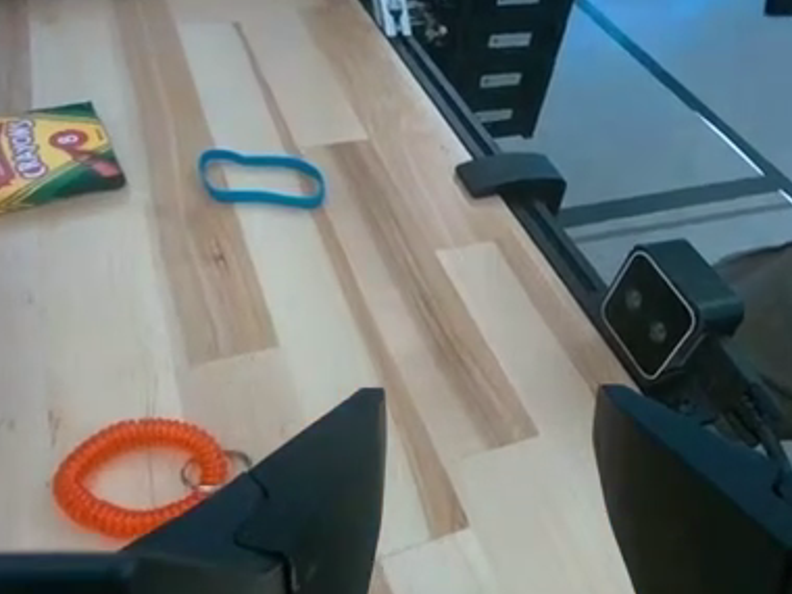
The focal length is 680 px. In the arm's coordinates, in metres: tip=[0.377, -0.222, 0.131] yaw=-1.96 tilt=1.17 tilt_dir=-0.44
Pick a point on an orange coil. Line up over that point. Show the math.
Orange coil: at (138, 434)
Going straight down, the gripper lands: below the picture
Gap right in the picture ~ -0.105 m
Gap up in the picture ~ 0.078 m
Picture right, in the arm's axes = (cos(yaw), sin(yaw)) = (cos(-1.96), sin(-1.96)) = (-0.379, -0.925)
Picture up, in the arm's axes = (-sin(yaw), cos(yaw)) = (0.925, -0.379)
Move = gap right * picture right + gap up * picture up = -0.105 * (-0.379, -0.925) + 0.078 * (0.925, -0.379) = (0.112, 0.068) m
New position = tip + move = (0.377, -0.222) + (0.112, 0.068) = (0.489, -0.154) m
Length of the move = sqrt(0.112**2 + 0.068**2) = 0.131 m
Lined up to begin with (within 0.02 m)? 0.131 >= 0.02, so no
